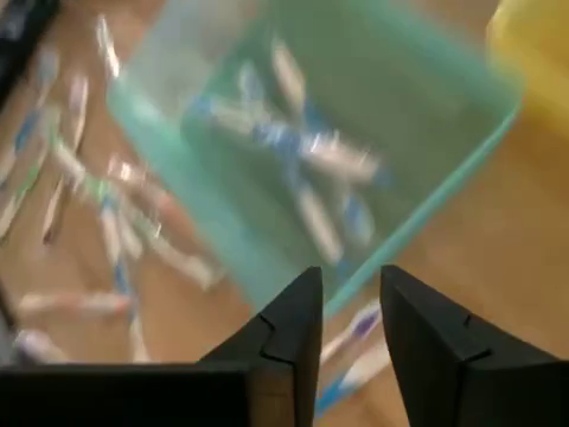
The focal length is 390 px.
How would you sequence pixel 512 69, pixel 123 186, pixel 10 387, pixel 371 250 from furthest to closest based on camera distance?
pixel 123 186, pixel 371 250, pixel 512 69, pixel 10 387

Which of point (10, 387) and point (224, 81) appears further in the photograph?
point (224, 81)

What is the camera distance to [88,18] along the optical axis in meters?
0.461

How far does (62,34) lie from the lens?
48.2cm

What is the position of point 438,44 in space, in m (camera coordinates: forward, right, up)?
(0.255, 0.106, 0.117)

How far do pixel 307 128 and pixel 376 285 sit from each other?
0.419ft

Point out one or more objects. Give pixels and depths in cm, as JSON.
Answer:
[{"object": "loose toothbrush", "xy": [362, 324], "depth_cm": 25.7}]

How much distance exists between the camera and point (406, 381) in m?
0.082

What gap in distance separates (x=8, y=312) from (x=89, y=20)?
345 millimetres

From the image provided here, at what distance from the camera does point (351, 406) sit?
0.255 m

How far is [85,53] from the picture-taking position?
0.453 meters

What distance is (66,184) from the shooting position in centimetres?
44.0

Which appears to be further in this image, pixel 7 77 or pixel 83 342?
pixel 7 77

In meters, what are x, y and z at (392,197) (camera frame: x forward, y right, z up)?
(0.257, 0.075, 0.011)

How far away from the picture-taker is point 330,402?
26.2cm

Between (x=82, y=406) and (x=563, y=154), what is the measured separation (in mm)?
255

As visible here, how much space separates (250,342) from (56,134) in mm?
479

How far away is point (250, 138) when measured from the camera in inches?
12.72
